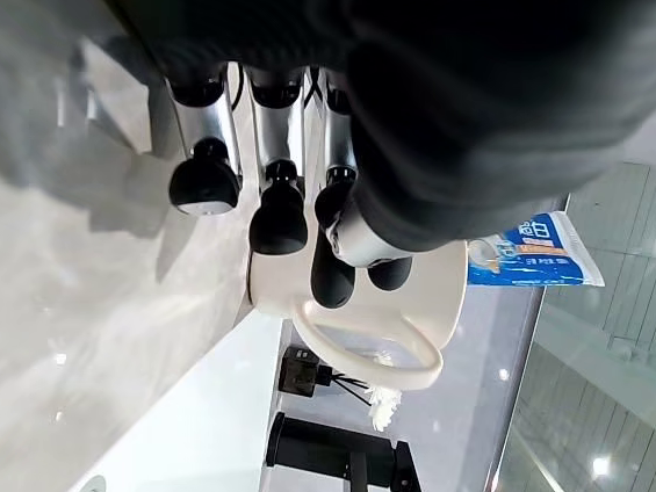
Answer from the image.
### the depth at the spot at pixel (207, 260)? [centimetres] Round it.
16

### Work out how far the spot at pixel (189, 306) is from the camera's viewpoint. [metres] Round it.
0.15

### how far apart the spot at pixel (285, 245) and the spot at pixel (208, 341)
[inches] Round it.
3

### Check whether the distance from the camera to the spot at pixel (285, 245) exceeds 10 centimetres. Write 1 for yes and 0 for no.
1

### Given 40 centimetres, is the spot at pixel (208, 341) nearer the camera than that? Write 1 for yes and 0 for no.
1

